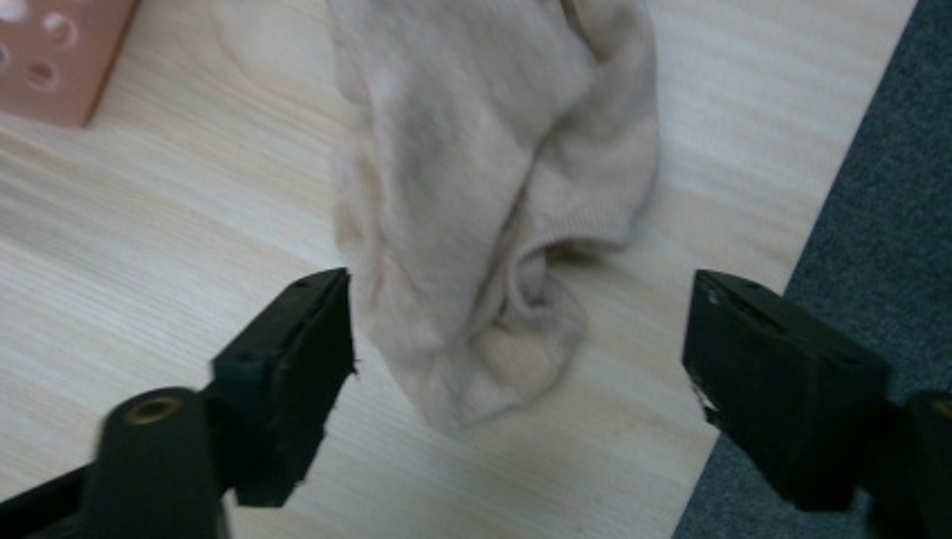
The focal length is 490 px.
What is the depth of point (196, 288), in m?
0.170
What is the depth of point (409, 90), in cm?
15.3
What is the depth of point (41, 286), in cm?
17.5
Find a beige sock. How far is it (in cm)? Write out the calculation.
Position in the image: (497, 162)
Opposite edges: (337, 214), (636, 208)
Apparent span = sqrt((636 - 337)^2 + (214 - 208)^2) = 299 px
Physical span: about 9.8 cm
Distance from the camera = focal length * physical span / apparent span = 490 * 9.8 / 299 = 16.1 cm
